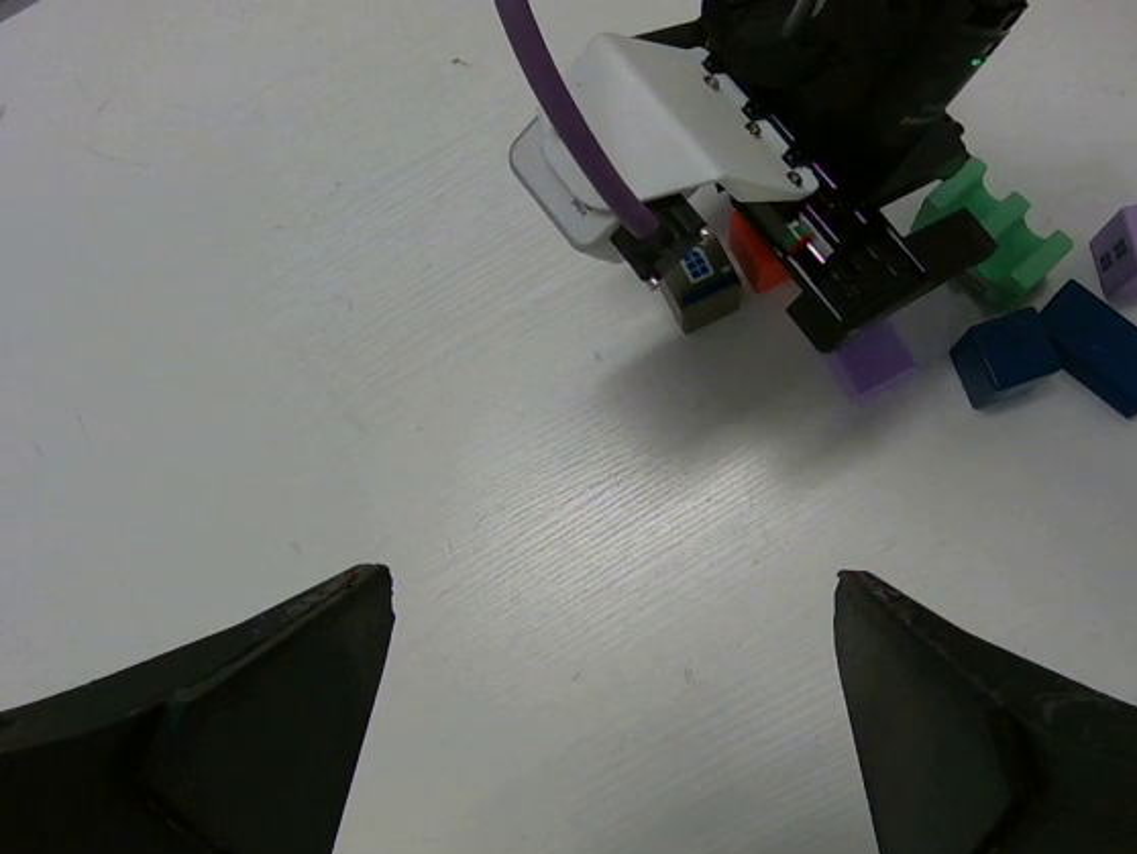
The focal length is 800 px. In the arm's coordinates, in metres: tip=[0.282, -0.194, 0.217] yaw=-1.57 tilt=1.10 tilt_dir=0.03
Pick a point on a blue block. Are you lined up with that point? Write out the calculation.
Blue block: at (1115, 361)
Spot straight below the gripper: (652, 634)
Offset right in the picture ≈ 0.200 m
Offset up in the picture ≈ 0.114 m
Picture right, in the arm's axes = (cos(yaw), sin(yaw)) = (cos(-1.57), sin(-1.57)) = (0.001, -1.000)
Picture up, in the arm's axes = (-sin(yaw), cos(yaw)) = (1.000, 0.001)
Move = offset right × picture right + offset up × picture up = 0.200 × (0.001, -1.000) + 0.114 × (1.000, 0.001) = (0.114, -0.200) m
Goal = tip + move = (0.282, -0.194) + (0.114, -0.200) = (0.396, -0.394) m
Distance to move = √(0.114² + (-0.200)²) = 0.230 m
Lined up (within 0.02 m)? 0.230 ≥ 0.02, so no
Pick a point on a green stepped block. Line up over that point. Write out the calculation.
Green stepped block: at (1025, 255)
Spot straight below the gripper: (652, 634)
Offset right in the picture ≈ 0.163 m
Offset up in the picture ≈ 0.160 m
Picture right, in the arm's axes = (cos(yaw), sin(yaw)) = (cos(-1.57), sin(-1.57)) = (0.001, -1.000)
Picture up, in the arm's axes = (-sin(yaw), cos(yaw)) = (1.000, 0.001)
Move = offset right × picture right + offset up × picture up = 0.163 × (0.001, -1.000) + 0.160 × (1.000, 0.001) = (0.160, -0.163) m
Goal = tip + move = (0.282, -0.194) + (0.160, -0.163) = (0.442, -0.357) m
Distance to move = √(0.160² + (-0.163)²) = 0.228 m
Lined up already (within 0.02 m)? 0.228 ≥ 0.02, so no
